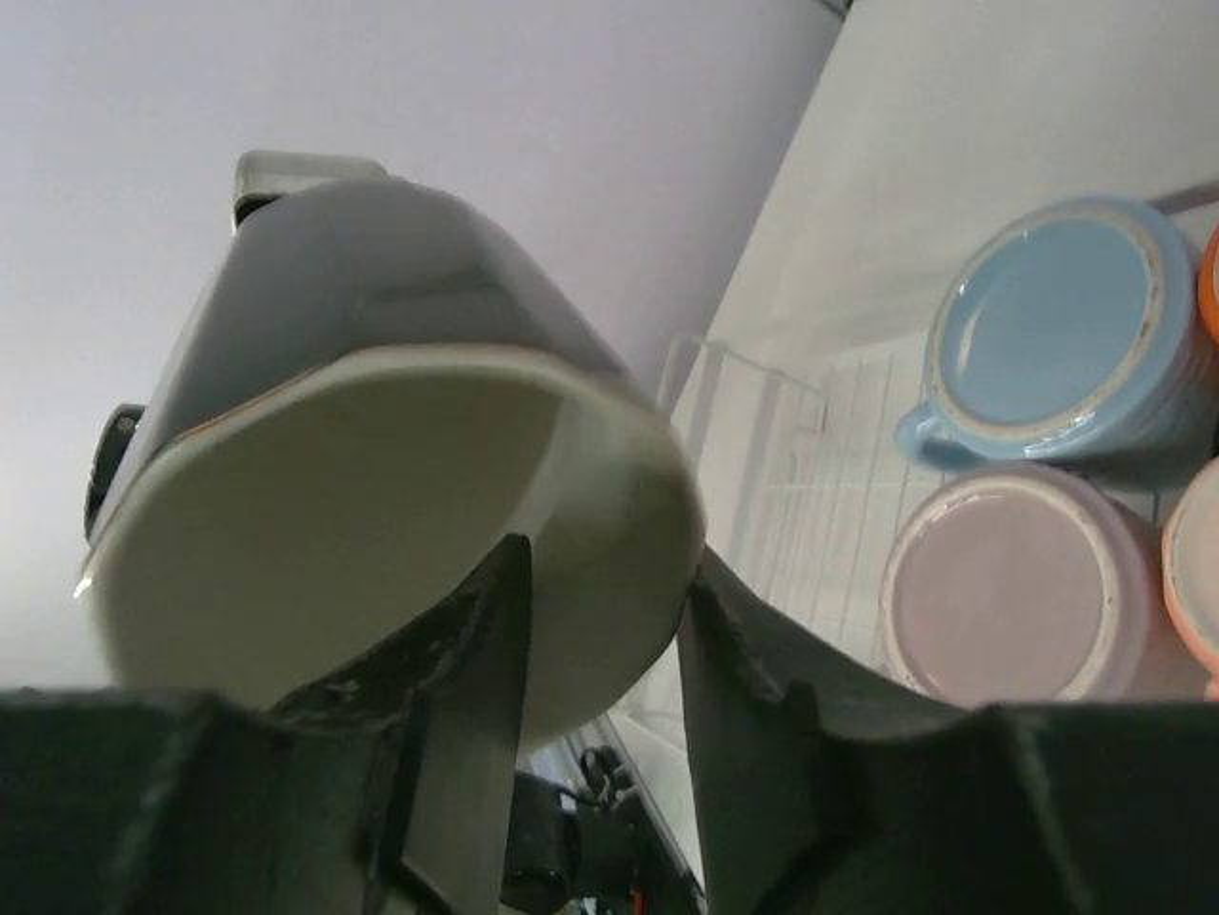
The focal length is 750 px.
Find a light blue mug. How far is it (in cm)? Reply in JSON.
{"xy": [1069, 344], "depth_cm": 26.3}
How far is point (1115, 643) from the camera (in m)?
0.223
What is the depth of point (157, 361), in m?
0.642
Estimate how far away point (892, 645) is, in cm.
29.2
